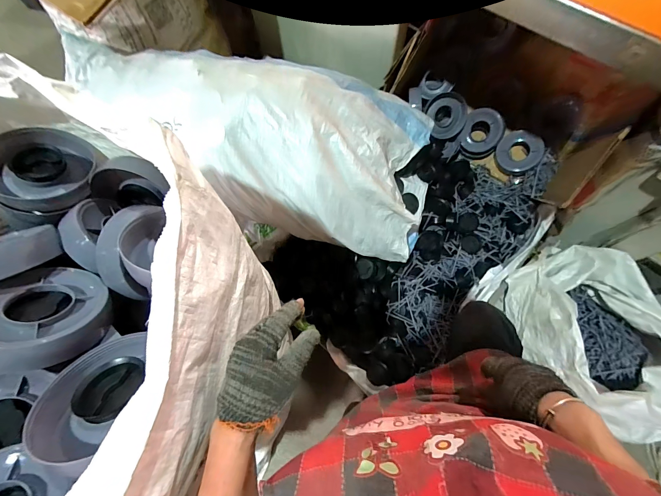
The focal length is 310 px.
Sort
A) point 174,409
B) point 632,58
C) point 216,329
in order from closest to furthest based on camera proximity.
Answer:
point 174,409 < point 216,329 < point 632,58

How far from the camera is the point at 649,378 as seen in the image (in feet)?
3.179

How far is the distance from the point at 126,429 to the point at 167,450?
65 mm

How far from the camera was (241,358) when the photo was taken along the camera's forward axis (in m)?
0.316

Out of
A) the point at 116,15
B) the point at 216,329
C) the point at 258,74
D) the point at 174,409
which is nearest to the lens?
the point at 174,409

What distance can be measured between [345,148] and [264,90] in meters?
0.264

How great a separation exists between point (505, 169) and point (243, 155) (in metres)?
0.996

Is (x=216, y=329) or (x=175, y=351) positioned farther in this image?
(x=216, y=329)

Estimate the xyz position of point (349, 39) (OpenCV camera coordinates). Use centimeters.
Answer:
(7.8, -87.5, 128.7)

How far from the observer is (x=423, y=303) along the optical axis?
1.103 metres

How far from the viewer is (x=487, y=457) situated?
20.4 centimetres

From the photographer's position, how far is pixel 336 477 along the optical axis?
8.81 inches

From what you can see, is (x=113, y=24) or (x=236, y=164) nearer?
(x=236, y=164)

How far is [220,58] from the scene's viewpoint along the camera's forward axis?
87.5cm

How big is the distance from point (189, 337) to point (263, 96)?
2.289 ft

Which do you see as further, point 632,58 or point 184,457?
point 632,58

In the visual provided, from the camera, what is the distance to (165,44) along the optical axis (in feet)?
3.935

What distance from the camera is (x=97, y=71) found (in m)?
0.947

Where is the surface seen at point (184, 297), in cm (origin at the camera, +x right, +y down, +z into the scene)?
(-15.4, 5.2, 32.3)

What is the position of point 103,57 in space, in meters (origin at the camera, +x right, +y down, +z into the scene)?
(-0.705, -0.591, 0.950)

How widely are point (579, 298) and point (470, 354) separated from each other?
2.885 feet

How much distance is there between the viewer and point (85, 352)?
1.363 ft

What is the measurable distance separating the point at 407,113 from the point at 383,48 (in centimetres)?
38.1
